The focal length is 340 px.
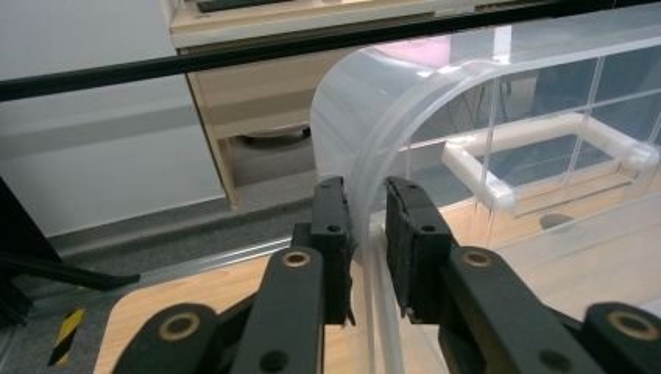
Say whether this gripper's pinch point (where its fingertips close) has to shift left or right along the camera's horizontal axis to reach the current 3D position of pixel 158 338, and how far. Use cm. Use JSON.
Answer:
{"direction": "left", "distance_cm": 3.8}

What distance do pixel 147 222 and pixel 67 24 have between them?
29.55 inches

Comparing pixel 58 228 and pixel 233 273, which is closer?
pixel 233 273

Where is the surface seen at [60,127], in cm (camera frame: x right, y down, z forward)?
(-89.3, -19.4, 110.4)

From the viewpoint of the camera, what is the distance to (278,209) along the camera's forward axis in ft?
4.737

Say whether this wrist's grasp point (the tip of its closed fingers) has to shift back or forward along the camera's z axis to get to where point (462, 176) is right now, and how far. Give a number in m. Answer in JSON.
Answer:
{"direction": "forward", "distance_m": 0.097}

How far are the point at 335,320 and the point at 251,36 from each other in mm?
1203

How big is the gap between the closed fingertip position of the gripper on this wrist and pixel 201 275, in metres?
0.356

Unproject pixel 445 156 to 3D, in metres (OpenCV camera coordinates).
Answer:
(0.069, -0.018, 0.204)

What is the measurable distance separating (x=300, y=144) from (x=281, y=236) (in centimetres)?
70.2

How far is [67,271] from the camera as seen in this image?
1060 mm

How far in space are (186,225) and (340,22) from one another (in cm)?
99.4

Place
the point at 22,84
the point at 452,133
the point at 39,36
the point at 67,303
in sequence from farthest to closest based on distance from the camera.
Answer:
the point at 67,303 → the point at 39,36 → the point at 22,84 → the point at 452,133

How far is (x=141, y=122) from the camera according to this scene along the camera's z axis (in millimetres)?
1169

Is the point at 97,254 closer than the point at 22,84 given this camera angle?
No

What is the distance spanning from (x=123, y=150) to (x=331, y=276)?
1.353 meters

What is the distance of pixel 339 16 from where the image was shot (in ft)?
3.806

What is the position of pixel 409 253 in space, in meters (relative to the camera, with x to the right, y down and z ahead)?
(0.018, 0.016, 0.080)

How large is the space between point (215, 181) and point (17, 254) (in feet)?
2.097

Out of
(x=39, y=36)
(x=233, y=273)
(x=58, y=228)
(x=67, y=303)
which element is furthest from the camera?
(x=58, y=228)

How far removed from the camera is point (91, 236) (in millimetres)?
1337

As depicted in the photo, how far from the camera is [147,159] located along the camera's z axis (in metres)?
1.247

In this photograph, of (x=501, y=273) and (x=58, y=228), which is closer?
(x=501, y=273)

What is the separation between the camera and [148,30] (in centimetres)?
103.9

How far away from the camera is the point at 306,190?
5.013 ft

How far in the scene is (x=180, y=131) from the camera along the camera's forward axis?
4.022 ft

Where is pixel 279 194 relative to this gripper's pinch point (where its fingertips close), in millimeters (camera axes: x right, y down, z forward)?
(-242, 34, 1418)
